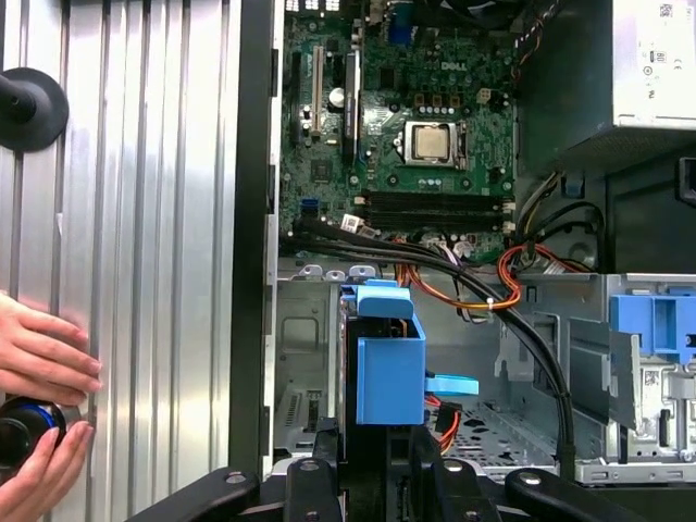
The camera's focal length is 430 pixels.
how far away is the motherboard @ (402, 121) from the camera in this shot
Measure in cm. Digits only.
Answer: 43.2
how far away is the disk @ (390, 359) from the camera in this shot
Measure in cm. Digits only.
Answer: 12.1
how far away is the point at (32, 86) from the camera in this shot
Measure in cm. Digits only.
Answer: 41.8
how far away is the point at (37, 348) from the camera in this shot
Measure in cm. Digits only.
Answer: 38.6
how far away is the point at (658, 260) from the camera in this shot
Measure in cm. Digits only.
Answer: 37.5
how far away is the point at (198, 75) from the camera in this shot
Measure in cm. Digits only.
Answer: 43.8
